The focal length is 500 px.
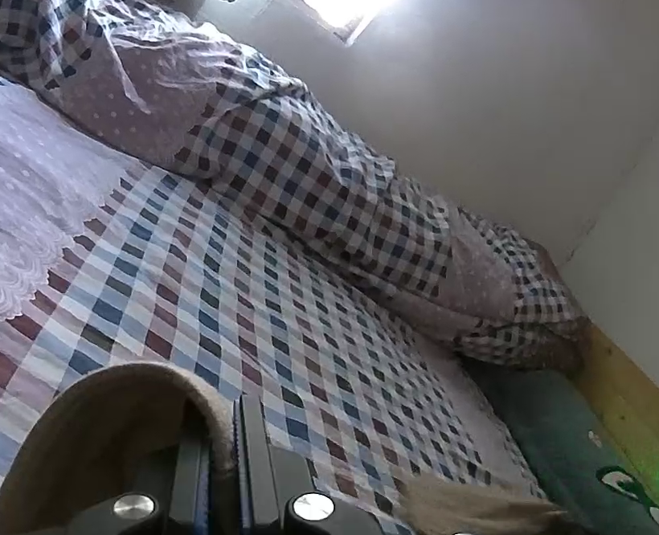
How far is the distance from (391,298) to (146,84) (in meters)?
0.664

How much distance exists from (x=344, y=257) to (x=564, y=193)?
113.0cm

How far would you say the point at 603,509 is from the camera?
0.838 m

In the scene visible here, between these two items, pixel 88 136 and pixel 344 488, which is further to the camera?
pixel 88 136

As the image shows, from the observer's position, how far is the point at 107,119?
70.9 centimetres

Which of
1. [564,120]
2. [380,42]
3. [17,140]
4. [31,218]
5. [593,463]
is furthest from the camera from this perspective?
[564,120]

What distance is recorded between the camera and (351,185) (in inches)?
38.66

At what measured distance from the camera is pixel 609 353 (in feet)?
4.535

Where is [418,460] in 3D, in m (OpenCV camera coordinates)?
(0.120, 0.237, 0.584)

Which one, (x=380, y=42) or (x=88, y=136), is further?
(x=380, y=42)

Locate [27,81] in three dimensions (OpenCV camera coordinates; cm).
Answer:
(-46.7, -31.0, 64.7)

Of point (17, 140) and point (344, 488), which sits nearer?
point (344, 488)

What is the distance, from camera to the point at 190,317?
18.10 inches

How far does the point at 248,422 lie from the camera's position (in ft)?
0.352

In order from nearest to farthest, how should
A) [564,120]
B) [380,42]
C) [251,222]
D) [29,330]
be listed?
[29,330]
[251,222]
[380,42]
[564,120]

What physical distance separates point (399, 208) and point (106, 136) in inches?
24.55

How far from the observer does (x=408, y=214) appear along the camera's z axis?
108.4cm

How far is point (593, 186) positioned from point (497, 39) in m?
0.685

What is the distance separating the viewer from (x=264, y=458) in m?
0.094

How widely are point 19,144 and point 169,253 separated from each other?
0.223 meters

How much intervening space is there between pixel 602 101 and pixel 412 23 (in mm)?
816

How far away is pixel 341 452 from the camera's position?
17.94 inches

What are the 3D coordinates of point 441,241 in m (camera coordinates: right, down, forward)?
(0.259, -0.060, 1.120)
